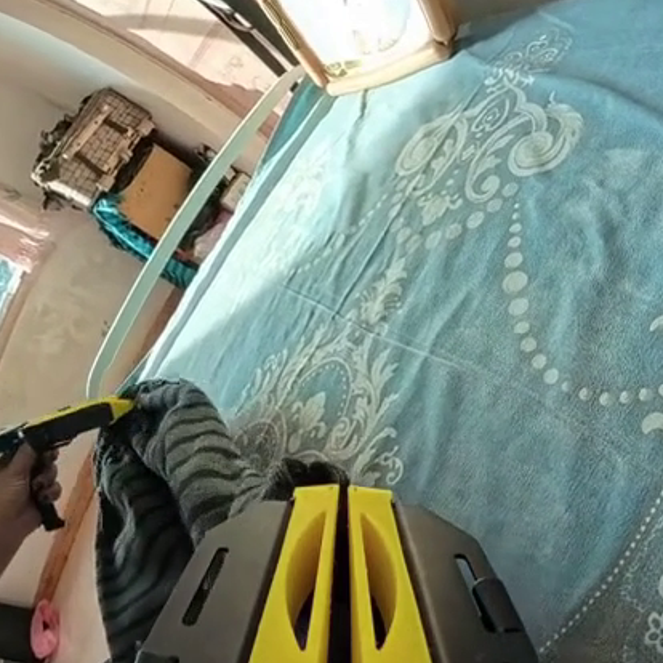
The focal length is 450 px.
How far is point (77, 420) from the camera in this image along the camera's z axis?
1.319 feet

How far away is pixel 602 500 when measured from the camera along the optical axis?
0.160 m

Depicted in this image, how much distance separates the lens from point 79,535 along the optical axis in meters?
2.408

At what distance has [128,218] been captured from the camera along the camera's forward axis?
1.879 meters

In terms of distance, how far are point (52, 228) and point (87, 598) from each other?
6.633 ft

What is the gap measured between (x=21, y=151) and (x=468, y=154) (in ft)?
8.230

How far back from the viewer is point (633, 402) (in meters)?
0.175

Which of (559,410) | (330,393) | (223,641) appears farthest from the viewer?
(330,393)

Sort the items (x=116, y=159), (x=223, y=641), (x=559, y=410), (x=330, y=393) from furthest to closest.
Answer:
(x=116, y=159) > (x=330, y=393) > (x=559, y=410) > (x=223, y=641)

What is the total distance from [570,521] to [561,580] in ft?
0.087

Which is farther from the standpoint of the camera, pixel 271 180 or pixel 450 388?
pixel 271 180

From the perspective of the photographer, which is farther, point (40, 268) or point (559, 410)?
point (40, 268)

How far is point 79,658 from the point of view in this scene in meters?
1.710

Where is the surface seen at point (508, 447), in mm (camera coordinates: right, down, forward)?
(89, 54, 209)

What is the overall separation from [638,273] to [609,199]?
6.2 cm

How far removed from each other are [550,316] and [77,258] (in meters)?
2.604

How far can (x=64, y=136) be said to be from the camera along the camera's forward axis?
5.305 ft

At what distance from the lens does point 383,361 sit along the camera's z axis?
31.6 centimetres

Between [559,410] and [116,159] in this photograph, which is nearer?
[559,410]

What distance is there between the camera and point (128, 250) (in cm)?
224.5

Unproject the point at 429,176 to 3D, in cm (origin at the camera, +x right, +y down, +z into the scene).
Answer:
(8.5, -14.3, 40.4)

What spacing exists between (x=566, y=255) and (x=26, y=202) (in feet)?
8.472

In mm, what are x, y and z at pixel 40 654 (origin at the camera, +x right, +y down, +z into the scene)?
(-1957, 1877, 1990)
